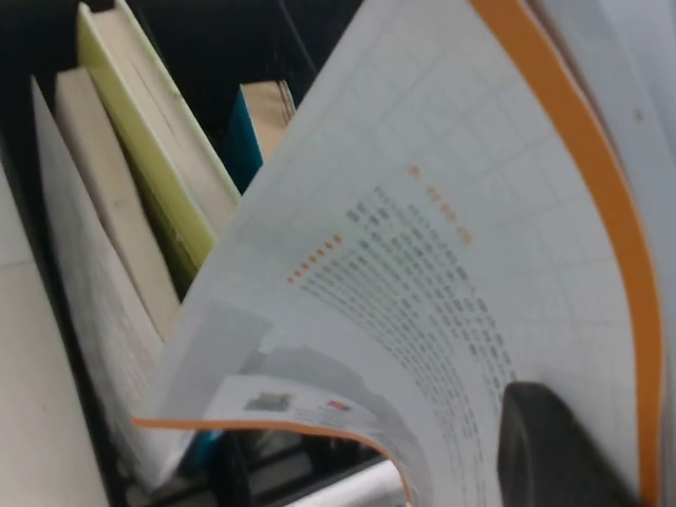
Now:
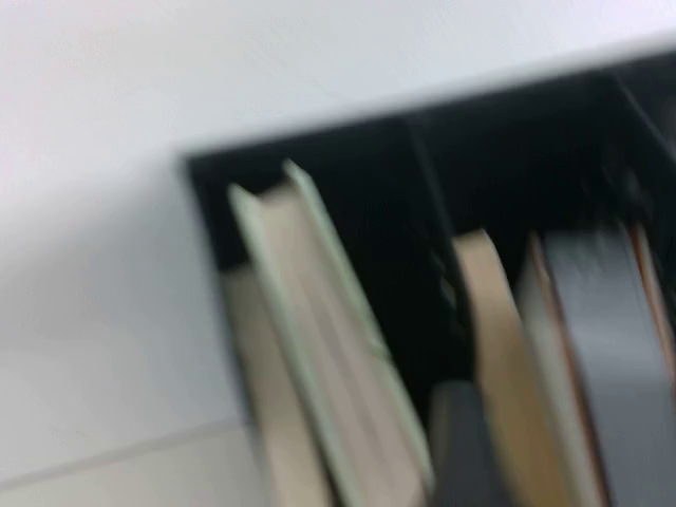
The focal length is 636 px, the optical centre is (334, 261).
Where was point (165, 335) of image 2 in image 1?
out of view
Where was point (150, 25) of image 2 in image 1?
out of view
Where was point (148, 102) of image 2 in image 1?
out of view
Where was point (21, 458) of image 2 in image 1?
out of view
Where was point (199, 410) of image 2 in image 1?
out of view
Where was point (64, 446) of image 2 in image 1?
out of view
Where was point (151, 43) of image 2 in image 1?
out of view
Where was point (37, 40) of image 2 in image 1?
out of view
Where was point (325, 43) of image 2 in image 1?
out of view
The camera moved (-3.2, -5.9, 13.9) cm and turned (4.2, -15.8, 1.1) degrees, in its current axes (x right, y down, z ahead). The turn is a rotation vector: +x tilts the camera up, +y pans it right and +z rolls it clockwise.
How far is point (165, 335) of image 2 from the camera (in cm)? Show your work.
Match in image 1: out of view, so can't triangulate
Depth by eye ~ 38.2 cm
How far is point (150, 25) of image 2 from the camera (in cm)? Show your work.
Match in image 1: out of view, so can't triangulate
Depth by eye ~ 49.4 cm
